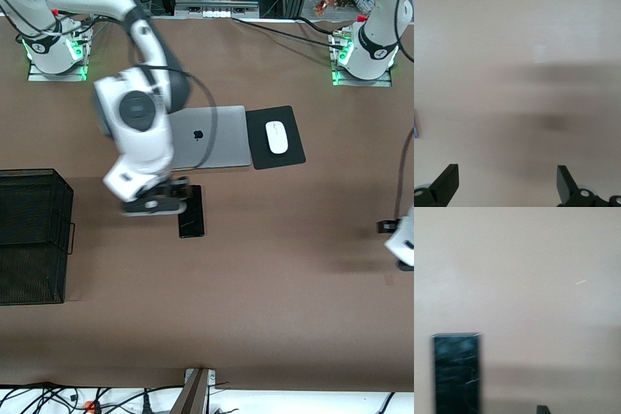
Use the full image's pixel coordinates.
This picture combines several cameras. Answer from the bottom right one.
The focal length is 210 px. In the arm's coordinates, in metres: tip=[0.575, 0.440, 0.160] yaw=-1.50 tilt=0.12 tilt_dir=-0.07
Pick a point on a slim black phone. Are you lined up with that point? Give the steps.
Slim black phone: at (457, 388)
Going straight down, the gripper lands at: (481, 373)
Gap right in the image ≈ -0.038 m
Gap up in the image ≈ -0.022 m
Image right, in the arm's axes = (cos(yaw), sin(yaw)) = (cos(-1.50), sin(-1.50)) = (0.071, -0.997)
Image up, in the arm's axes = (-sin(yaw), cos(yaw)) = (0.997, 0.071)
Move = gap right × image right + gap up × image up = -0.038 × (0.071, -0.997) + (-0.022) × (0.997, 0.071) = (-0.025, 0.036) m
New position = tip + move = (0.575, 0.440) + (-0.025, 0.036) = (0.550, 0.476) m
Length of the move = √((-0.025)² + 0.036²) = 0.044 m
Lined up (within 0.02 m)? 0.044 ≥ 0.02, so no
